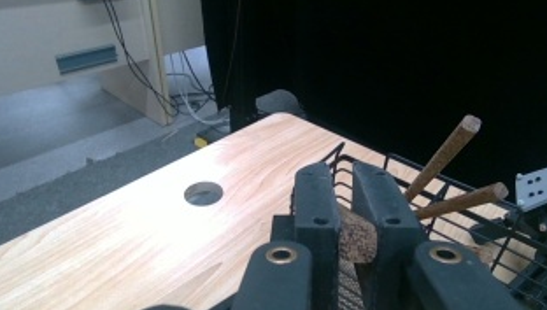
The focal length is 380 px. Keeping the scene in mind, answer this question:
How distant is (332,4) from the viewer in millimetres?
1418

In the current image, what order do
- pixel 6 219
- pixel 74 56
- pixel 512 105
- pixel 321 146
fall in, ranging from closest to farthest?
1. pixel 321 146
2. pixel 512 105
3. pixel 6 219
4. pixel 74 56

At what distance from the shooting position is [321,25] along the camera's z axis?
1490 millimetres

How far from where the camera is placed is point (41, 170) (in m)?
1.51

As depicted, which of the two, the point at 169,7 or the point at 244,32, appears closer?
the point at 244,32

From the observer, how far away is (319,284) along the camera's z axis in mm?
76

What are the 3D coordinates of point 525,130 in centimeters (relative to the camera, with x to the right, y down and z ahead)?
(74.6, -7.4, 107.5)

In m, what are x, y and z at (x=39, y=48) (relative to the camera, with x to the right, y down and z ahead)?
(-0.779, -0.356, 1.342)

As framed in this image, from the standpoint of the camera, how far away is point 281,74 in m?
1.75

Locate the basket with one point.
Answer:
[518,267]

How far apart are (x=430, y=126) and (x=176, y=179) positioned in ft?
3.42

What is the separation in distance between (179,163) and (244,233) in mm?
170

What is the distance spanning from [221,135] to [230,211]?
133.4cm

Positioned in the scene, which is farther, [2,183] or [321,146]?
[2,183]

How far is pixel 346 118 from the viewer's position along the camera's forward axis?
1.57 meters

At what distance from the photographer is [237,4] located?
1414 mm

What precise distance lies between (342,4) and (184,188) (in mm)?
1117

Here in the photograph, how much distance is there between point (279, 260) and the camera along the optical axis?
0.07 m
